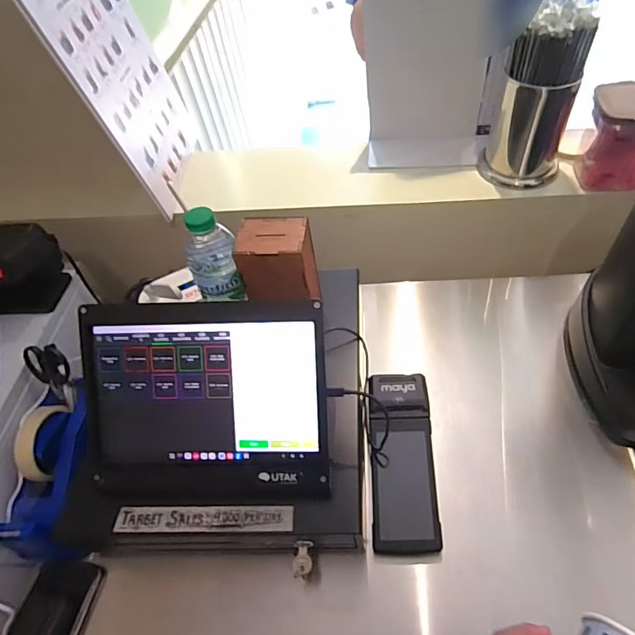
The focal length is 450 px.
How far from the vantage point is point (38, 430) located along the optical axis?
1.855ft

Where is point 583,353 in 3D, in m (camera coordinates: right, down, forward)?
(0.381, 0.050, 0.608)

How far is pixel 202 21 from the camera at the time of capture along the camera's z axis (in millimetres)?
1213

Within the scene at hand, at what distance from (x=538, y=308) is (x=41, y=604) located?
100.4 cm

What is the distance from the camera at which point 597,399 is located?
584 mm

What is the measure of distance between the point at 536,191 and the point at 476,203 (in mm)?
106

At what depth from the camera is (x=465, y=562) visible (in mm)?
1317

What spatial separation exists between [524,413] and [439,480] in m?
0.432

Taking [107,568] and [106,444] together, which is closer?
[106,444]

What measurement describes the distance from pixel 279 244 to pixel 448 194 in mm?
440

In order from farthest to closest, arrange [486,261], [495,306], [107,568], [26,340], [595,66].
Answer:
[595,66], [495,306], [486,261], [26,340], [107,568]

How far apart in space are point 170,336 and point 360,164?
1.802 feet

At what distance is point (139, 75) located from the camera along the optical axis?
0.807 meters

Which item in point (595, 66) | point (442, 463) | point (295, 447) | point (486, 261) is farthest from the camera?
point (595, 66)

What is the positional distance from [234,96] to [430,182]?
2.950ft

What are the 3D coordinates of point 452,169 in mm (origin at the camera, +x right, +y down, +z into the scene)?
(257, -278, 812)

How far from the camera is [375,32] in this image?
835 millimetres

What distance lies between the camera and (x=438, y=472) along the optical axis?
1.389m

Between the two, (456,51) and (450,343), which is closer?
(456,51)

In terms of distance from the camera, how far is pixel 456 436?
1366mm

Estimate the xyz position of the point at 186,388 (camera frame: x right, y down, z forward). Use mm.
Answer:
(-136, 74, 487)

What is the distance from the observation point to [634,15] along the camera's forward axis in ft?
5.289

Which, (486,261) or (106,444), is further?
(486,261)
